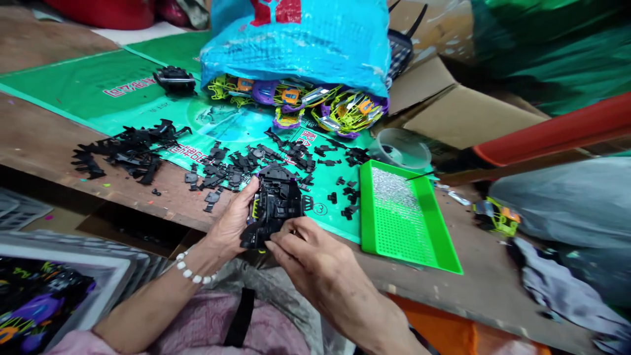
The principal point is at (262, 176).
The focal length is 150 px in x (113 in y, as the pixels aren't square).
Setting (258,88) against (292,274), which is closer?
(292,274)

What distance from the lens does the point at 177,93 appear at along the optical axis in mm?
378

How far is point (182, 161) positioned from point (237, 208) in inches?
6.56

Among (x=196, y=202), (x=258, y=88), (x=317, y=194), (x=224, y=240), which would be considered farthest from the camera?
(x=258, y=88)

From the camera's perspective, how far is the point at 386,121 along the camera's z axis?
1.340 feet

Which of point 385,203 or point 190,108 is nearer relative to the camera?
point 385,203

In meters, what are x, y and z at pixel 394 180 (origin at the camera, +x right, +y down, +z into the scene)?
(0.306, 0.011, 0.357)

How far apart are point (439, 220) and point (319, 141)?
1.047ft

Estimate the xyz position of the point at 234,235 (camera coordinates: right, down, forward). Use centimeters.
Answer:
(-3.4, 9.4, 18.7)

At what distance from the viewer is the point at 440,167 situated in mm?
233

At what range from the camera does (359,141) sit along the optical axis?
1.333 ft

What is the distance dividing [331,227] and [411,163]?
35.4cm

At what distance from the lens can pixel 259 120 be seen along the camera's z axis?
1.268 feet

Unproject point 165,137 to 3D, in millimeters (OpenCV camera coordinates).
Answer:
(-174, -94, 274)

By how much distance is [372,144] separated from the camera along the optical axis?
1.353 feet

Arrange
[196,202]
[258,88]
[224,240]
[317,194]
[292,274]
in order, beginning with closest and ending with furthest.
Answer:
1. [292,274]
2. [224,240]
3. [196,202]
4. [317,194]
5. [258,88]

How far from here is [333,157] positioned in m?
0.37

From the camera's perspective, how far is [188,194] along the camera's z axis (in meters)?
0.26

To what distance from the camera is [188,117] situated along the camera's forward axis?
1.132ft

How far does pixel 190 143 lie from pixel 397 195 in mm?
462

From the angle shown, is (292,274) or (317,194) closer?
(292,274)

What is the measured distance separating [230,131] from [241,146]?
0.191 feet

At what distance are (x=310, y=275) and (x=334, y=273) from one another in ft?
0.07
